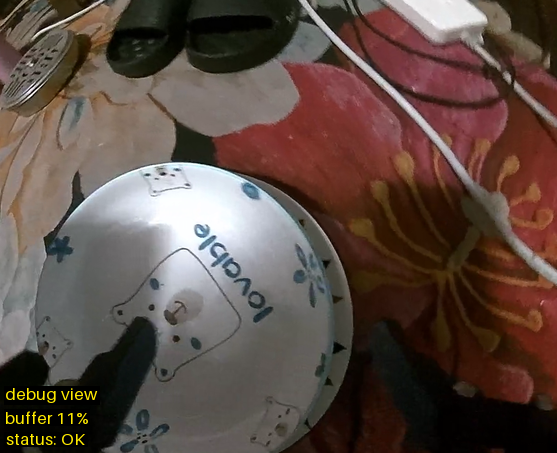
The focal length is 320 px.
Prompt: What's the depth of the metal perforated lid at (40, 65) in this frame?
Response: 11 inches

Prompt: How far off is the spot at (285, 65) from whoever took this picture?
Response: 10 inches

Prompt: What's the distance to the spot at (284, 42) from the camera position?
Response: 10 inches

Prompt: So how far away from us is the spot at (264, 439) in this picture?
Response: 5 inches

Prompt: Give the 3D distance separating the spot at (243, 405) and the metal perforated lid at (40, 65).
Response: 17 inches

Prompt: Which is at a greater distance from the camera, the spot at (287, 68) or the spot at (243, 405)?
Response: the spot at (287, 68)

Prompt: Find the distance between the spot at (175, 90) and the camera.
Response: 11 inches

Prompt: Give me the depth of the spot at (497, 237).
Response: 8 inches

